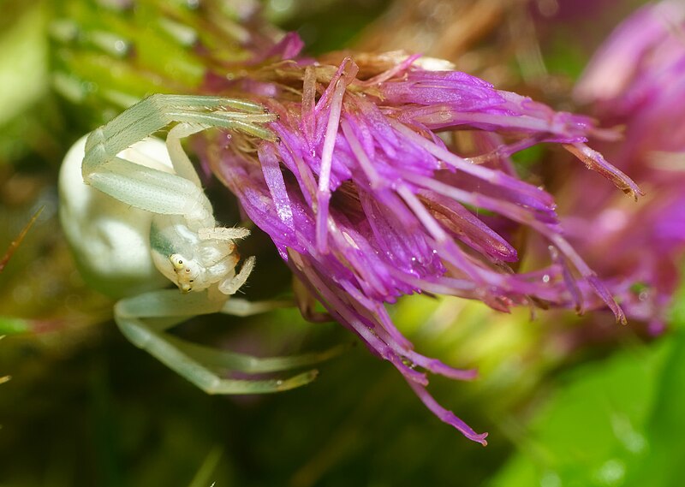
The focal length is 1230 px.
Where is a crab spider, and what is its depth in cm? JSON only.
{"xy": [167, 236], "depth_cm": 4.6}
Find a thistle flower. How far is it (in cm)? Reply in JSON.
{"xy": [405, 194], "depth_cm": 4.3}
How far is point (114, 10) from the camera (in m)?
0.056
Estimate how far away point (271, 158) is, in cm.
4.5
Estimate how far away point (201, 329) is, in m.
0.063
